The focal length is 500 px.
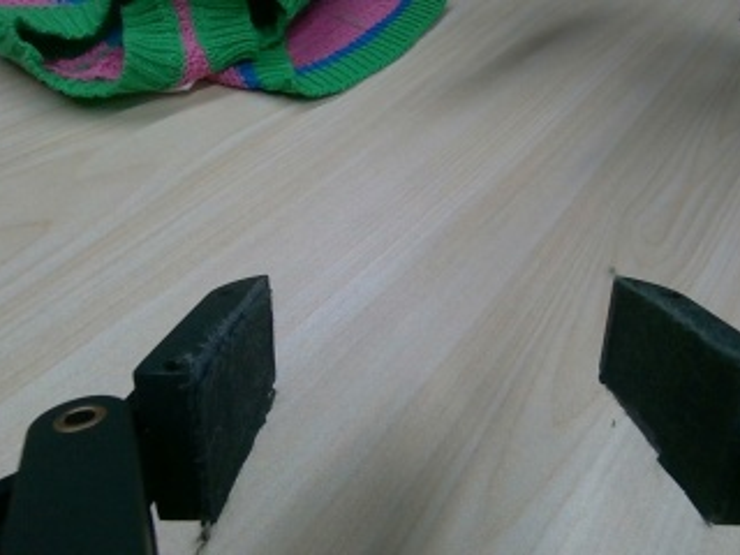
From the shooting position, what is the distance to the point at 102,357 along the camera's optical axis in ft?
0.477

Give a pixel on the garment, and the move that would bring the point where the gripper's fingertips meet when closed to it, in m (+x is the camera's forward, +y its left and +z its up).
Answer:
[206, 45], offset (0.100, 0.084, 0.104)

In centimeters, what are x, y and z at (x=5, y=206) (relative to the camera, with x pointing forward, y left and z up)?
(17.4, 12.3, 2.4)

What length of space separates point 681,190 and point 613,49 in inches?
4.74

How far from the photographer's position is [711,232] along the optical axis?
0.668 feet

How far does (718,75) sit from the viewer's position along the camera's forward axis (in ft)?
0.940

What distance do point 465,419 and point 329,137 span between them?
130mm

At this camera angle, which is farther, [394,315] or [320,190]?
[320,190]

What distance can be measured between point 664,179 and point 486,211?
9.4 centimetres

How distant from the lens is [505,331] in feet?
0.536

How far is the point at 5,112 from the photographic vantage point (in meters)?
0.201

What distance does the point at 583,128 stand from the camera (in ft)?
0.780

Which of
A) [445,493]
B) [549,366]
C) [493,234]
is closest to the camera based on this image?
[445,493]

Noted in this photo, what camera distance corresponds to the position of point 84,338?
5.84 inches

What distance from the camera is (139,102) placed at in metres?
0.213

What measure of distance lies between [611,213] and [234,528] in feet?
0.586

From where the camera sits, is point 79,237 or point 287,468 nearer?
point 287,468

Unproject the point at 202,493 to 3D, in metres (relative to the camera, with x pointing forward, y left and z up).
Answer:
(0.070, 0.023, -0.030)
